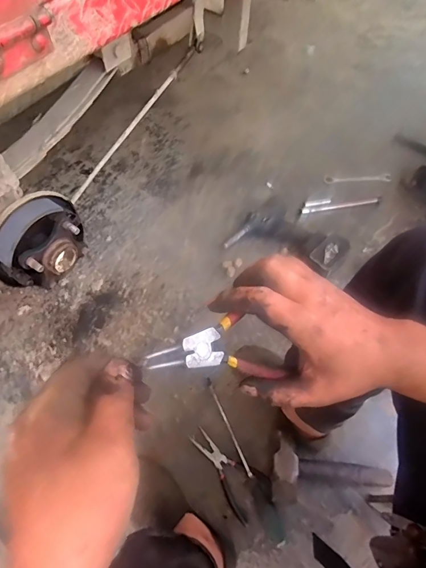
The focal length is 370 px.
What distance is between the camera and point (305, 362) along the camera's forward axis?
30.8 cm

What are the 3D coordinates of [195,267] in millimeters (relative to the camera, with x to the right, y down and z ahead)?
(-47, -44, 967)

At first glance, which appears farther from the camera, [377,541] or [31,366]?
[31,366]

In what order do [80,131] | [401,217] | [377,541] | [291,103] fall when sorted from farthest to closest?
[291,103]
[80,131]
[401,217]
[377,541]

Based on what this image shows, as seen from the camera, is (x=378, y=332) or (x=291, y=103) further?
(x=291, y=103)

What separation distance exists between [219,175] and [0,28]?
83.2 cm

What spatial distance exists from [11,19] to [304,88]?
122.9 cm

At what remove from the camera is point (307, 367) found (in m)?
0.31

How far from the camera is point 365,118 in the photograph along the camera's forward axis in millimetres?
1270

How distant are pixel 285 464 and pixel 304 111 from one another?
1.21 meters

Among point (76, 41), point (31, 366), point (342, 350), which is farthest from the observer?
point (31, 366)

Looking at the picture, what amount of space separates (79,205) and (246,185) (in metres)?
0.48

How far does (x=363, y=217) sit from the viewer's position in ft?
3.34

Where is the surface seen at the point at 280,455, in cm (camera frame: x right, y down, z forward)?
(12.6, 31.9, 69.3)

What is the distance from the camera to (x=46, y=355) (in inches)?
32.20

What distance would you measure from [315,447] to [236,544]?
22.9 cm

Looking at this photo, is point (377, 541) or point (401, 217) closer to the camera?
point (377, 541)

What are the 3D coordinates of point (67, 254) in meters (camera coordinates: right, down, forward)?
(-0.240, -0.048, 0.613)

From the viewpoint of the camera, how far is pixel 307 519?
2.255 feet

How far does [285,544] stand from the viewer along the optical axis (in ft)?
2.16

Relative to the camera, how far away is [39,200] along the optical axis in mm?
594

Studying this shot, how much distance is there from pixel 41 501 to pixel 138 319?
0.69m

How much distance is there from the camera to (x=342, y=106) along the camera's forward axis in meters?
1.29
